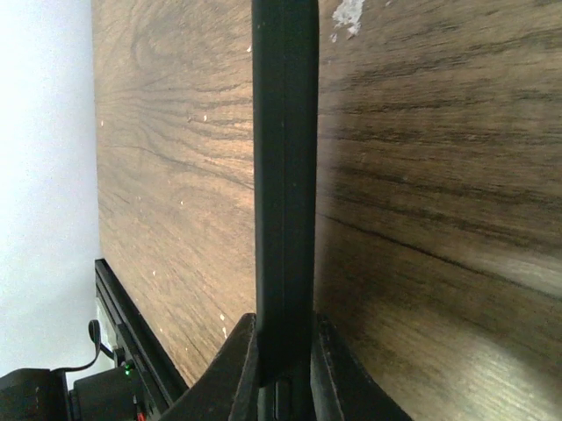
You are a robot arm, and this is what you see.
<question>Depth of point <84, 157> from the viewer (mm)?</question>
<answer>Looks like 572 mm.</answer>
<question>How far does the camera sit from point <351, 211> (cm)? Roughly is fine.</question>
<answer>Its depth is about 13 cm.</answer>
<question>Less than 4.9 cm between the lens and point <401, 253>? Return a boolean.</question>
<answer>False</answer>
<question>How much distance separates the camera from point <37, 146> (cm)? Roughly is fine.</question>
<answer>Somewhere near 53 cm.</answer>
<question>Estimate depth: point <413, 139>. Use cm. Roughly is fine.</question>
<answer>About 11 cm from the camera.</answer>
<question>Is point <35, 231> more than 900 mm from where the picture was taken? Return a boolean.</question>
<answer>False</answer>
